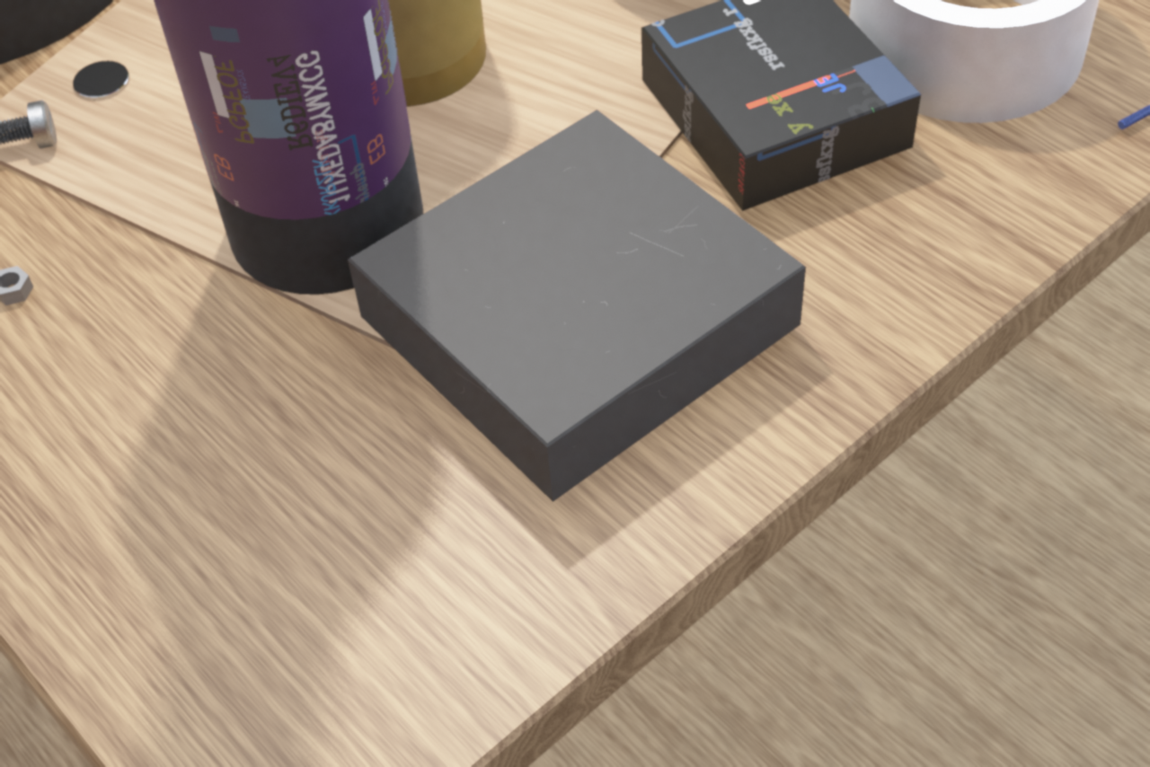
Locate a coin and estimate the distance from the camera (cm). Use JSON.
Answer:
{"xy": [101, 80], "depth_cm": 67.9}

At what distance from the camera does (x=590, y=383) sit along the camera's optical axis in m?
0.523

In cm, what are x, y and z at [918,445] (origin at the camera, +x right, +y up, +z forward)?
(33.5, -6.0, 155.5)

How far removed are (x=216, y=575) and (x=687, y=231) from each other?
7.88 inches

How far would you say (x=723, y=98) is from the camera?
0.613 meters

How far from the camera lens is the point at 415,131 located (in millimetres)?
652

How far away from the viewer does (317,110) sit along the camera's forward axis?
0.531 m

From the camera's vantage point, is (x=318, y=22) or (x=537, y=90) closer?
(x=318, y=22)

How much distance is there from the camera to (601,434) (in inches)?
20.74

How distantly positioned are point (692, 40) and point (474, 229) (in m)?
0.133

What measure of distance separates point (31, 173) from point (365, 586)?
249 millimetres

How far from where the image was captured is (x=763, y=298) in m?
0.545

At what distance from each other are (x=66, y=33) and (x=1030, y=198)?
419mm

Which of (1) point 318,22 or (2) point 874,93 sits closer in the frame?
(1) point 318,22

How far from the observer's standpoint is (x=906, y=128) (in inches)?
24.44

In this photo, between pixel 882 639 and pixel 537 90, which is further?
pixel 882 639

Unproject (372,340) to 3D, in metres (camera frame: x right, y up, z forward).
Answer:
(-0.074, 0.016, 0.586)

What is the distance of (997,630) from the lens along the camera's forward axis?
142.4cm

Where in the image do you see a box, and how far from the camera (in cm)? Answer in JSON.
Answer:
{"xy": [578, 299], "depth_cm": 54.7}
